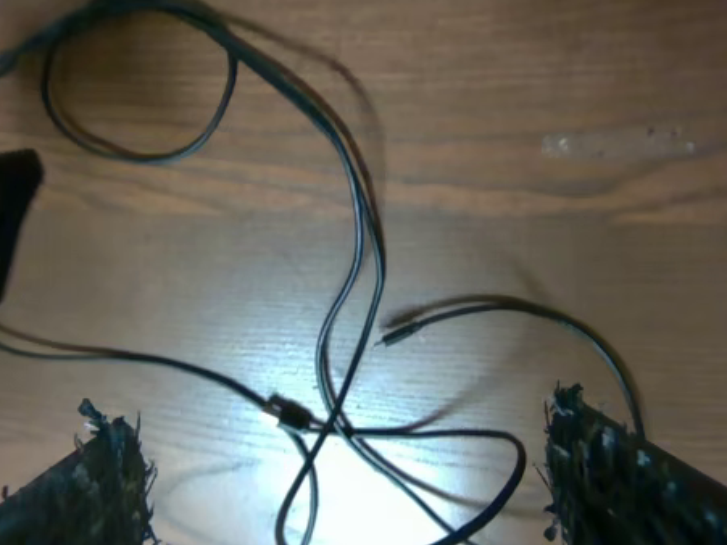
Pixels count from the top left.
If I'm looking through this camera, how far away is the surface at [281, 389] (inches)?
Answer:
Its depth is about 14.4 in.
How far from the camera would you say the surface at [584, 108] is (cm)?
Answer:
Its depth is about 31.0 cm.
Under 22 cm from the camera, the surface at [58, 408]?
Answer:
no
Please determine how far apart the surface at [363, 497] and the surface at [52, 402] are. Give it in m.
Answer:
Somewhere around 0.249 m.
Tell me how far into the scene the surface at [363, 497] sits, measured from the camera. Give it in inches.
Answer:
It's 14.6 in away.
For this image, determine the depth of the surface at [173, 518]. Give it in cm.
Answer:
About 39.5 cm from the camera.
